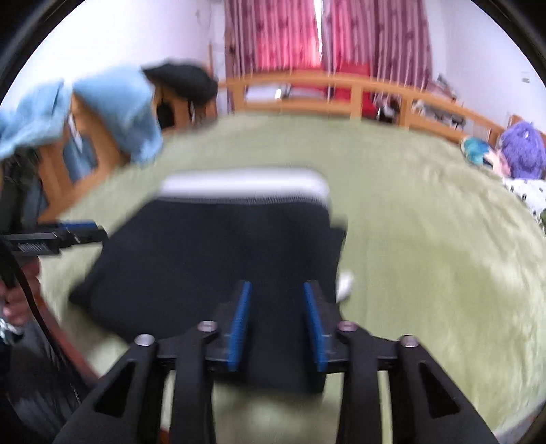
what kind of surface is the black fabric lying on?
a bed with a pale green sheet
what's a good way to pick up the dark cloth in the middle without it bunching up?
pinch an edge and lift slowly
In this picture, how far from the camera is the surface at (203,167) in inches?
22.2 in or so.
Between the point near (212,252) and the surface at (203,167), how far is it in inches?
Looks like 17.2 in.
I need to know which of the point near (212,252) and the surface at (232,83) is farther from the camera.
The surface at (232,83), it's more distant.
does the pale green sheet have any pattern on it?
it looks mostly plain, with no bold pattern on it.
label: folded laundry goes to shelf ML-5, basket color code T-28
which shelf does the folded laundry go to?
shelf ML-5
